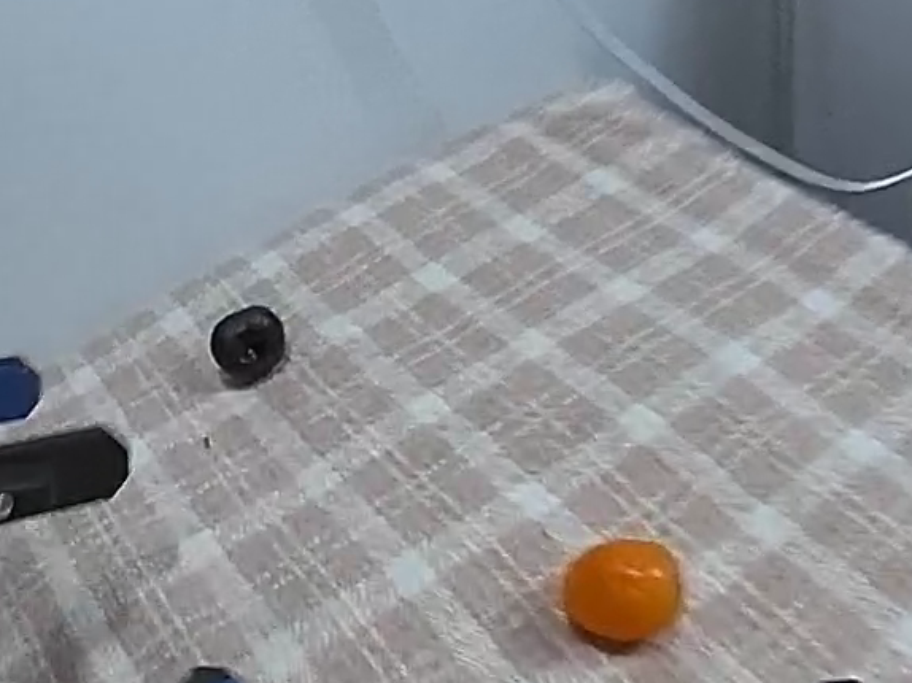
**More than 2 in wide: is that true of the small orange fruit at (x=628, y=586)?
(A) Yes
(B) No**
(B)

